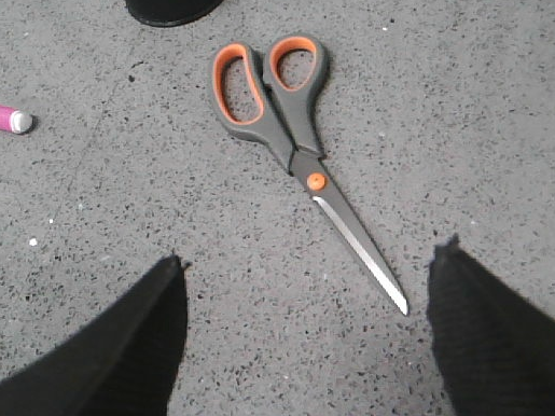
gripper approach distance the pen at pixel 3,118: 9.1 inches
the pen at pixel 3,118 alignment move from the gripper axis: left: 7.7 inches / down: 1.2 inches
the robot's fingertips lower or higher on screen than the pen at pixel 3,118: lower
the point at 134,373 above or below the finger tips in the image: below
